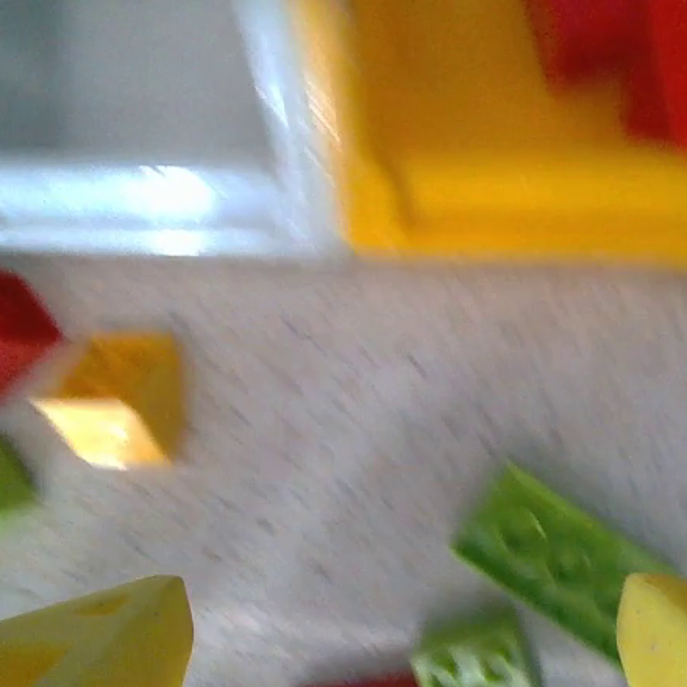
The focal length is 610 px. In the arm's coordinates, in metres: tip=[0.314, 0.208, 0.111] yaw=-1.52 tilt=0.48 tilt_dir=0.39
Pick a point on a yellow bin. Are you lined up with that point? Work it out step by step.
Yellow bin: at (462, 160)
Where the gripper would land: (457, 488)
Offset right in the picture ≈ 0.006 m
Offset up in the picture ≈ 0.085 m
Picture right, in the arm's axes = (cos(yaw), sin(yaw)) = (cos(-1.52), sin(-1.52)) = (0.051, -0.999)
Picture up, in the arm's axes = (-sin(yaw), cos(yaw)) = (0.999, 0.051)
Move = offset right × picture right + offset up × picture up = 0.006 × (0.051, -0.999) + 0.085 × (0.999, 0.051) = (0.085, -0.002) m
Target = tip + move = (0.314, 0.208) + (0.085, -0.002) = (0.399, 0.206) m
Length of the move = √(0.085² + (-0.002)²) = 0.085 m
Lined up (within 0.02 m)? 0.085 ≥ 0.02, so no
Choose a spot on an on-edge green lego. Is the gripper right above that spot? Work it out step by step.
On-edge green lego: at (550, 553)
Where the gripper would land: (457, 488)
Offset right in the picture ≈ 0.027 m
Offset up in the picture ≈ -0.016 m
Picture right, in the arm's axes = (cos(yaw), sin(yaw)) = (cos(-1.52), sin(-1.52)) = (0.051, -0.999)
Picture up, in the arm's axes = (-sin(yaw), cos(yaw)) = (0.999, 0.051)
Move = offset right × picture right + offset up × picture up = 0.027 × (0.051, -0.999) + (-0.016) × (0.999, 0.051) = (-0.015, -0.028) m
Target = tip + move = (0.314, 0.208) + (-0.015, -0.028) = (0.299, 0.180) m
Length of the move = √((-0.015)² + (-0.028)²) = 0.032 m
Lined up (within 0.02 m)? 0.032 ≥ 0.02, so no
